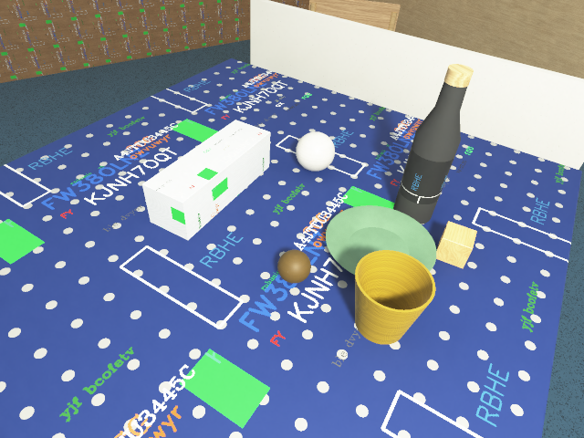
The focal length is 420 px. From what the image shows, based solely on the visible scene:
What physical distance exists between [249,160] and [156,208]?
6.43 inches

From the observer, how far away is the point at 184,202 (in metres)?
0.541

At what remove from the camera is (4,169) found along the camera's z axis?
67.7 centimetres

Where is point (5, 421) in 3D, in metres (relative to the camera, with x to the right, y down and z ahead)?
(-0.270, 0.191, 0.394)

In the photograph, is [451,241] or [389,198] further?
[389,198]

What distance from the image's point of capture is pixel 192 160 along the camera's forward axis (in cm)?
60.8

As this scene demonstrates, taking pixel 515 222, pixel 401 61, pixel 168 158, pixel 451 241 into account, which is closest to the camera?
pixel 451 241

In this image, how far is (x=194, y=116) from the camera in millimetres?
843

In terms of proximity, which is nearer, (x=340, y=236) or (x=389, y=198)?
(x=340, y=236)

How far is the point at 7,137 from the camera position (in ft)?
7.943

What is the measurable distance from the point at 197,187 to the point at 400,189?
29.9cm

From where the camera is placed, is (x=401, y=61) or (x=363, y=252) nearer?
(x=363, y=252)

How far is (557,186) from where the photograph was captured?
0.741 meters

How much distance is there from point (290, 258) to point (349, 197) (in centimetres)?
20.7

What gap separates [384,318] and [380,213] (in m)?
0.232

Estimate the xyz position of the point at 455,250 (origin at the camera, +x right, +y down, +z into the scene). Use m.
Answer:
(0.221, 0.043, 0.565)

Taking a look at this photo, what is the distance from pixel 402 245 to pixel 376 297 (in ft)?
0.374

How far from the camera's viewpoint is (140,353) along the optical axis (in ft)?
1.489

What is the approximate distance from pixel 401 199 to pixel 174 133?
43.8 cm

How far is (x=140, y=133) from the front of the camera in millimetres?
782

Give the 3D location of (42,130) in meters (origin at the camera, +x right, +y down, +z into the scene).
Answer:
(-1.494, -0.533, 2.502)

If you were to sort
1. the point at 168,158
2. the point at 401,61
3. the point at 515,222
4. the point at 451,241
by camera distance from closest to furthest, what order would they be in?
the point at 451,241
the point at 515,222
the point at 168,158
the point at 401,61

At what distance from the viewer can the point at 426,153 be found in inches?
22.14
